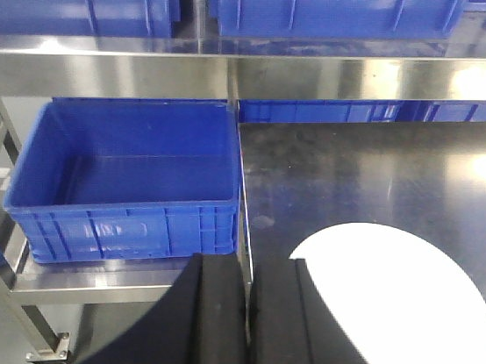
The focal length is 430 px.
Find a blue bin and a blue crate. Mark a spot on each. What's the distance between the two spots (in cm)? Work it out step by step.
Blue bin: pixel (98, 17), depth ≈ 48.5 cm
Blue crate: pixel (242, 17), depth ≈ 49.6 cm
Gap across the image ≈ 16.0 cm
Depth gap = 49.6 − 48.5 = 1.1 cm
Total distance = √(gap across the image² + depth gap²) = √(16.0² + 1.1²) = 16.0 cm
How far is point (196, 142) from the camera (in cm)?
107.5
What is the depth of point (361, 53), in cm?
50.4
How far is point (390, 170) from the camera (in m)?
0.519
